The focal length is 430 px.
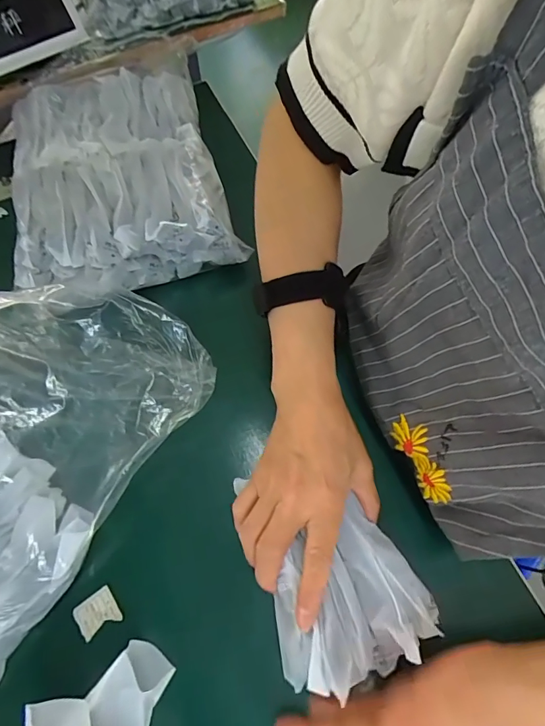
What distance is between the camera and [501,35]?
0.169 metres

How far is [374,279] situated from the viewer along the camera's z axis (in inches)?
13.04

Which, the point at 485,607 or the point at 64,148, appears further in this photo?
the point at 64,148

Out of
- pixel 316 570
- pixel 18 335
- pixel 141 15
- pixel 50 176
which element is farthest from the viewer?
pixel 141 15

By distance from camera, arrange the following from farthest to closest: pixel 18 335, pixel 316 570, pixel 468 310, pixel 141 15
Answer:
pixel 141 15 > pixel 18 335 > pixel 316 570 > pixel 468 310

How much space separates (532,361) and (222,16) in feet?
1.902

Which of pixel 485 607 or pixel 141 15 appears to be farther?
pixel 141 15

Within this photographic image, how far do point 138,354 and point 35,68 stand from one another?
0.394 metres

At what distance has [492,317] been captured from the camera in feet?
0.684

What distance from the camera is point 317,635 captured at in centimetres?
27.7

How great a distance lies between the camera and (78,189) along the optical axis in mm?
415

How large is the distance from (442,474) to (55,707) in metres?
0.281

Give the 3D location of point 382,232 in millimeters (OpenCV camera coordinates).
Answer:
(119, -141, 460)

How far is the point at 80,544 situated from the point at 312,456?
0.595ft

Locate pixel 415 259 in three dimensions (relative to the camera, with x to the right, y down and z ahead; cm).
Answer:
(7.9, -5.7, 23.6)

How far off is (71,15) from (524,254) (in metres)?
0.584

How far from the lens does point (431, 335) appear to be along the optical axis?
260 mm

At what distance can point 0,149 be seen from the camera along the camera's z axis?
0.535 metres

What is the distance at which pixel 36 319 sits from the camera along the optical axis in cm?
31.6

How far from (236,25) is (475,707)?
0.709m

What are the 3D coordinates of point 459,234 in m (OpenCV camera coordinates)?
(0.090, -0.061, 0.204)

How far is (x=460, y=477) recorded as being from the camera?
26.7cm

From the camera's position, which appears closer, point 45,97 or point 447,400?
point 447,400
